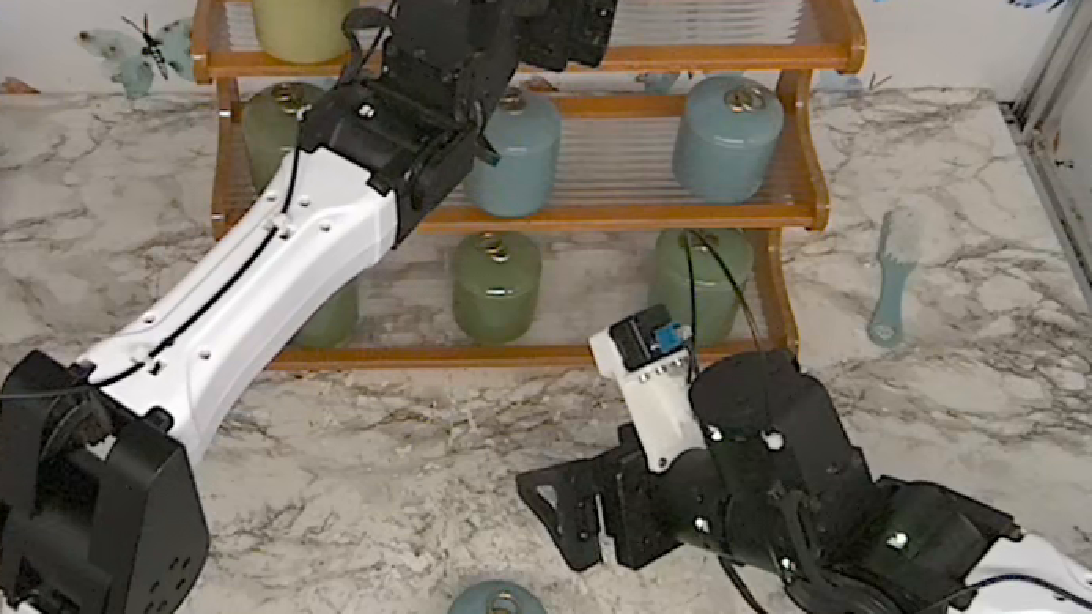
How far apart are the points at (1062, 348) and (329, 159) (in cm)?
76.6
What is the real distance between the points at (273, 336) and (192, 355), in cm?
5.5
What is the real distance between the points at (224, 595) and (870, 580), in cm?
51.1
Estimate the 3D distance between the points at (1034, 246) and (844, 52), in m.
0.410
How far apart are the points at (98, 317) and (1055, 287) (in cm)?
88.2
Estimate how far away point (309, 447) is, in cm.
99.1
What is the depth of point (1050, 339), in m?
1.062
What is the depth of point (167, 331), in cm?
55.3
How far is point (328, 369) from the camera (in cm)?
103.6
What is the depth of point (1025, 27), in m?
1.176
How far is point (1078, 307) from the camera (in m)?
1.084
